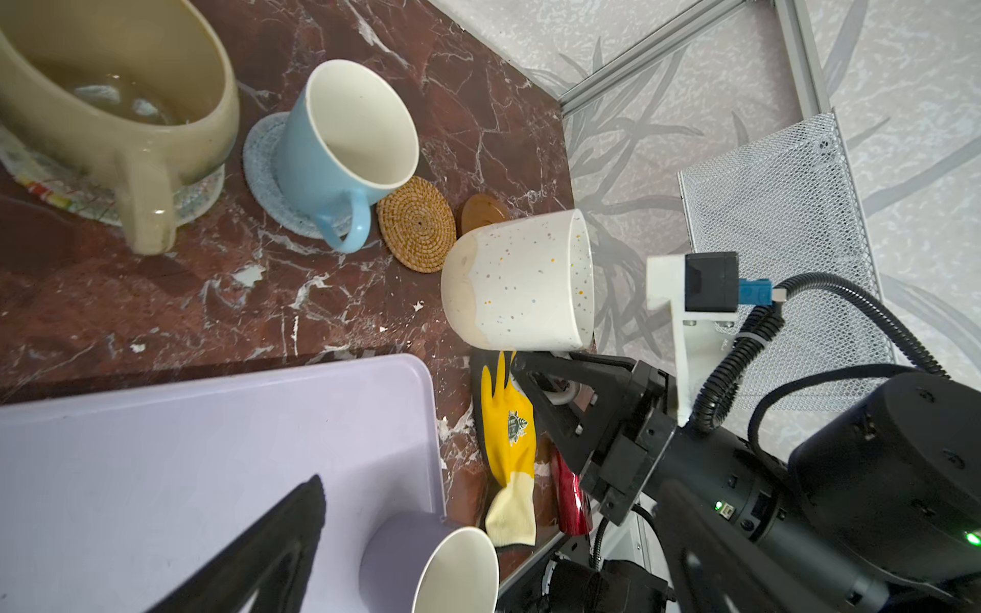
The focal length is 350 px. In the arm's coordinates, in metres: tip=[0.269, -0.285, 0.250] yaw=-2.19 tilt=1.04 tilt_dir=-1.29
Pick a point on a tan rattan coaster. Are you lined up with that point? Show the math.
Tan rattan coaster: at (417, 222)
Going straight down, the gripper lands at: (248, 447)
Error right in the image ≈ 0.126 m
Error up in the image ≈ 0.215 m
Image right, in the arm's axes = (cos(yaw), sin(yaw)) = (cos(-2.19), sin(-2.19)) = (-0.580, -0.814)
Image up, in the arm's axes = (-sin(yaw), cos(yaw)) = (0.814, -0.580)
Move = error right * image right + error up * image up = 0.126 * (-0.580, -0.814) + 0.215 * (0.814, -0.580) = (0.102, -0.227) m
Goal = tip + move = (0.269, -0.285) + (0.102, -0.227) = (0.371, -0.512) m
Length of the move = sqrt(0.102^2 + (-0.227)^2) = 0.249 m
Lined up (within 0.02 m)? 0.249 >= 0.02, so no
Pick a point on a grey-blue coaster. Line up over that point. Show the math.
Grey-blue coaster: at (260, 159)
Going straight down, the gripper lands at: (248, 447)
Error right in the image ≈ -0.027 m, after correcting for the viewing angle (in raw pixels, the point is right of the landing spot)
Error up in the image ≈ 0.209 m
Image right, in the arm's axes = (cos(yaw), sin(yaw)) = (cos(-2.19), sin(-2.19)) = (-0.580, -0.814)
Image up, in the arm's axes = (-sin(yaw), cos(yaw)) = (0.814, -0.580)
Move = error right * image right + error up * image up = -0.027 * (-0.580, -0.814) + 0.209 * (0.814, -0.580) = (0.186, -0.099) m
Goal = tip + move = (0.269, -0.285) + (0.186, -0.099) = (0.455, -0.384) m
Length of the move = sqrt(0.186^2 + (-0.099)^2) = 0.211 m
Lined up to begin with (within 0.02 m)? 0.211 >= 0.02, so no
